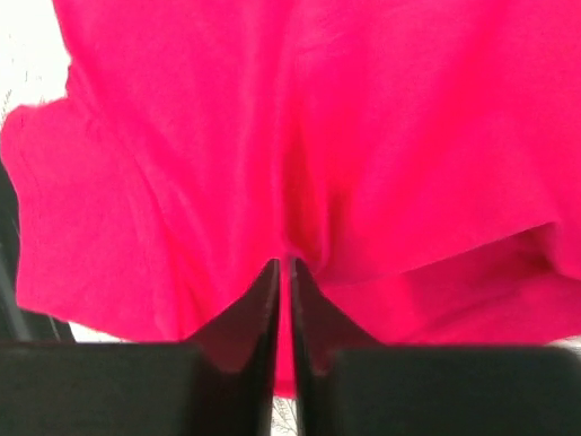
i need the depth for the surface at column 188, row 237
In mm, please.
253 mm.
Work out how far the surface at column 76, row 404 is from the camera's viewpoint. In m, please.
0.03 m.
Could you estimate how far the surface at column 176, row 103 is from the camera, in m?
0.25 m.
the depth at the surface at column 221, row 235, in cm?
25 cm.
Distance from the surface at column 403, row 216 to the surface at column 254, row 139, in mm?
87 mm.
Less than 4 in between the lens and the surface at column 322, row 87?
No.
